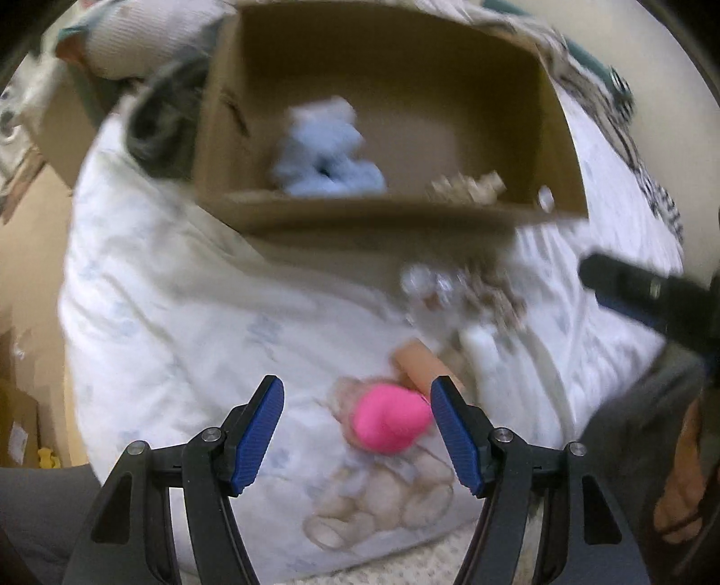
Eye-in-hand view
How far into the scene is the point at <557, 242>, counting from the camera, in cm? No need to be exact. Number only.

26

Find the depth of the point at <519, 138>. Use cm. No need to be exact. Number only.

22

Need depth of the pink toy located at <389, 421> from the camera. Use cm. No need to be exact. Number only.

15

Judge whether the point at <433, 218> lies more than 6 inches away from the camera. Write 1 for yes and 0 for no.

1

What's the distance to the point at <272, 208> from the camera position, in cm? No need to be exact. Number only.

14

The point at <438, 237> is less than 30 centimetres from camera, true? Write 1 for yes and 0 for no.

1

